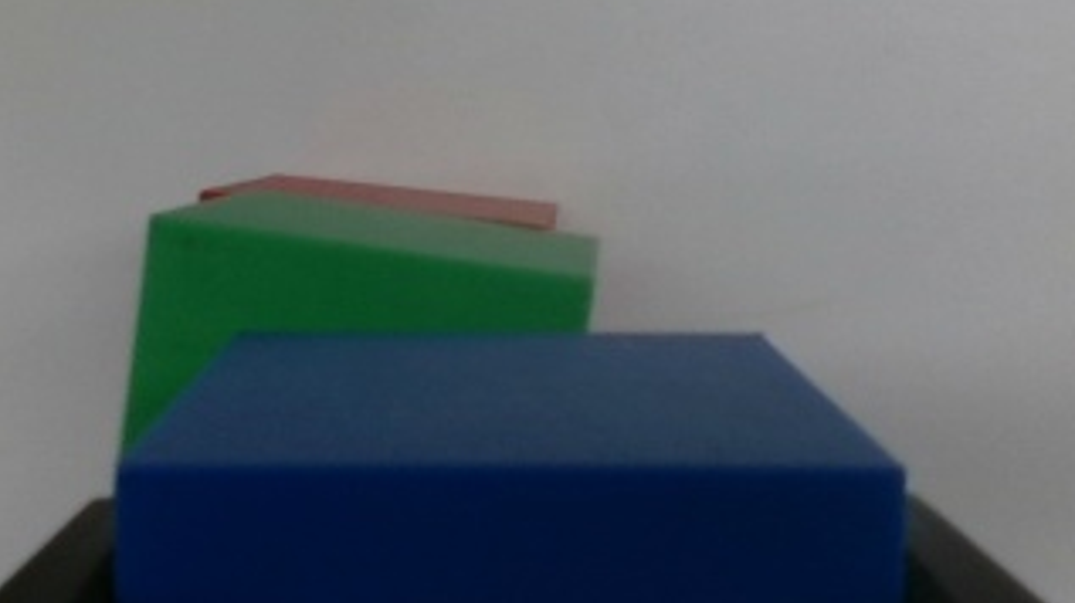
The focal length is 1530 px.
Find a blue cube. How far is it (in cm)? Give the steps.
Position in the image: (510, 553)
Endpoints: (116, 577), (900, 577)
Span in pixels = 900 − 116 = 784 px
True span ≈ 5.5 cm
Distance = focal length × true span / span in pixels = 1530 × 5.5 / 784 = 10.7 cm
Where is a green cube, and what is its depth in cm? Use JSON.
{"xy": [269, 262], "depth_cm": 16.8}
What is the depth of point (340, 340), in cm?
15.4
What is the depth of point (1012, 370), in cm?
26.1
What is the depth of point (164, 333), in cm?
16.8
